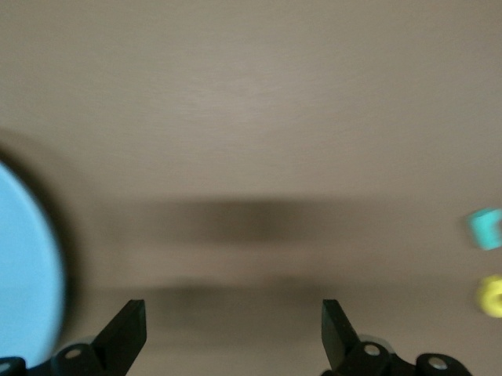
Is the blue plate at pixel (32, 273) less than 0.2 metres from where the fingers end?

Yep.

